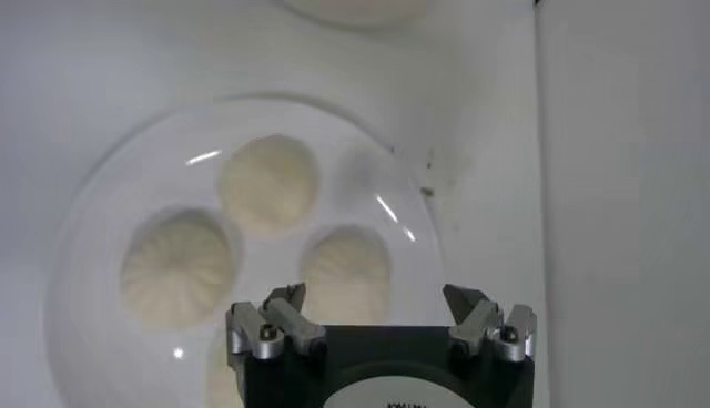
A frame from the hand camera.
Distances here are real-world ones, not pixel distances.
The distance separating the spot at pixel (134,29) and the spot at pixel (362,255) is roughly 28.2 cm.
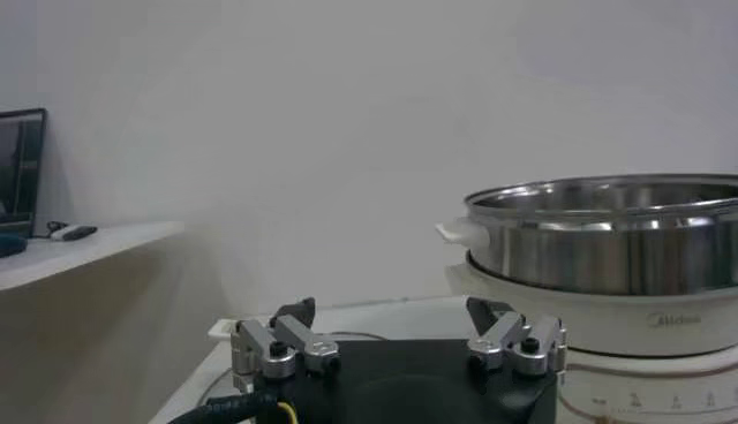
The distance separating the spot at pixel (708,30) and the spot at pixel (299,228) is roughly 80.9 cm.
